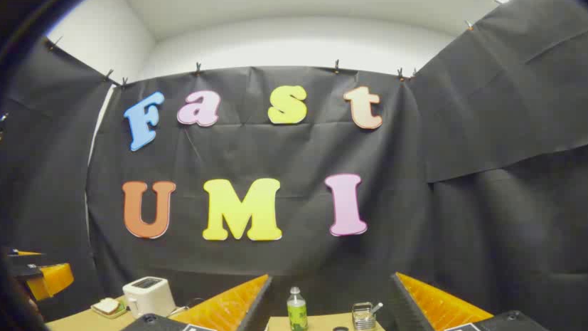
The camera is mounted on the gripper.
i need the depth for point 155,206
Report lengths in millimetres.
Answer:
908 mm.
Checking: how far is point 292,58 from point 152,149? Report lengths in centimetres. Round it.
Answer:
102 cm.
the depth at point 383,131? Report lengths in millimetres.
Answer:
1077 mm.
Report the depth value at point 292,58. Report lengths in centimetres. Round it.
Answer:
134 cm.
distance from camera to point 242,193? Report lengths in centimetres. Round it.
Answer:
101 cm.
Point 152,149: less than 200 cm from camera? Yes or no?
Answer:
Yes.
